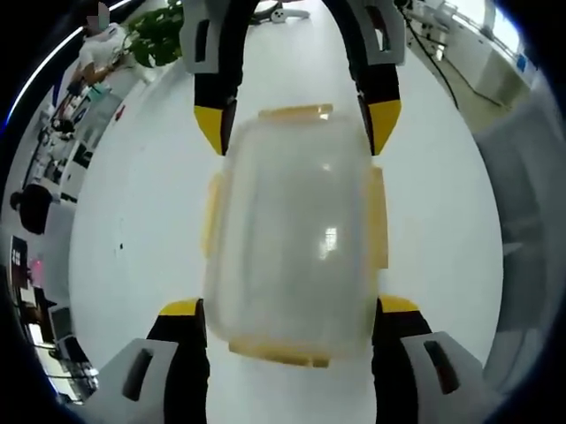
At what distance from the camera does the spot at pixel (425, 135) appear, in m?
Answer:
0.175
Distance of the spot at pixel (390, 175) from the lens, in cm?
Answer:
17.2
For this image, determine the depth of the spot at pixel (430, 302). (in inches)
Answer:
5.0
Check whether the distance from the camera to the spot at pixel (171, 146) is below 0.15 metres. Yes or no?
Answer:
no
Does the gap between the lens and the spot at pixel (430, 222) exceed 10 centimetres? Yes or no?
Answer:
yes
